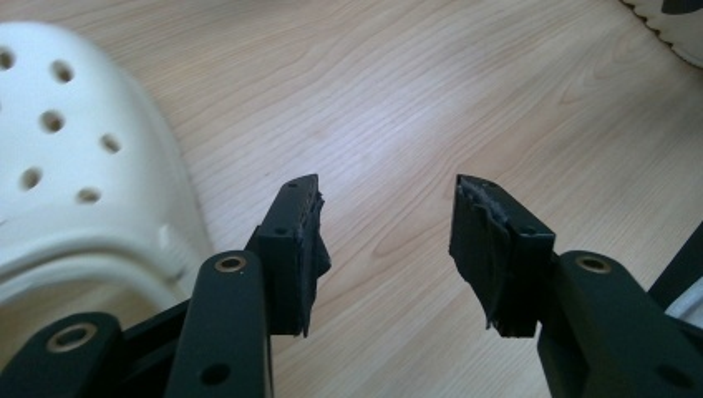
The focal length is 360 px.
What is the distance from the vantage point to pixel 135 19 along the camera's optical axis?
218 mm

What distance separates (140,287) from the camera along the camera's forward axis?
3.71 inches

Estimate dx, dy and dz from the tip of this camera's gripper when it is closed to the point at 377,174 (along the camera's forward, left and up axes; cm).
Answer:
(10.6, -0.5, 1.7)

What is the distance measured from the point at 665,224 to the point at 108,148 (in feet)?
1.098

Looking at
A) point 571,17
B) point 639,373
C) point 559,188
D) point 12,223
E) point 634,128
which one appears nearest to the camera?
point 639,373

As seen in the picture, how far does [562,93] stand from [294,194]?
25.8 cm

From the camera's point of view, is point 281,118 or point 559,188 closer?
point 281,118

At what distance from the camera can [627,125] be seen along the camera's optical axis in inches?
10.76

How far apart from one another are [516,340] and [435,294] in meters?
0.054

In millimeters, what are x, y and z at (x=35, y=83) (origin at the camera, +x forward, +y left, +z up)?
(131, 116, 42)

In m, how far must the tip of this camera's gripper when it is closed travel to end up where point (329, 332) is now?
0.102

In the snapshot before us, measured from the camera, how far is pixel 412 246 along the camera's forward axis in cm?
20.8

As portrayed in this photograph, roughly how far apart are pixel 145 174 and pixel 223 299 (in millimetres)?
88

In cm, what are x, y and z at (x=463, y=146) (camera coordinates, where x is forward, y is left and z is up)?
(23.7, -7.3, 3.5)

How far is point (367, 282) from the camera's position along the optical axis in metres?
0.197

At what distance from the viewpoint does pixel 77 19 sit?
0.690 ft

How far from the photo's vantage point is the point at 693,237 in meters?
0.253

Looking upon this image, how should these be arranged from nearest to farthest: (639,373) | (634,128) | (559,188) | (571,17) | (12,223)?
(639,373), (12,223), (559,188), (634,128), (571,17)

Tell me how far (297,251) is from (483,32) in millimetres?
263

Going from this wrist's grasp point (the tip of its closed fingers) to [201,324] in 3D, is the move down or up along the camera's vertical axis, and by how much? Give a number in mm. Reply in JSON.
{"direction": "down", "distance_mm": 18}

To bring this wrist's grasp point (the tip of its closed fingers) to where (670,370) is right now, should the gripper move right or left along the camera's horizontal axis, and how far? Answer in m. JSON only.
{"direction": "right", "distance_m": 0.033}

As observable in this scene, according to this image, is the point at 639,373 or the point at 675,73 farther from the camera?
the point at 675,73

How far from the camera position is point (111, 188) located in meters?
0.117

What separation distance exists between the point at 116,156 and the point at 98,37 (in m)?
0.132

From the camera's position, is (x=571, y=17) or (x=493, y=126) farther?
(x=571, y=17)

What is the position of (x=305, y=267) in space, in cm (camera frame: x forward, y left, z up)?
(8.5, 1.1, -1.6)

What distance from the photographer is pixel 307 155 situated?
21.3 cm
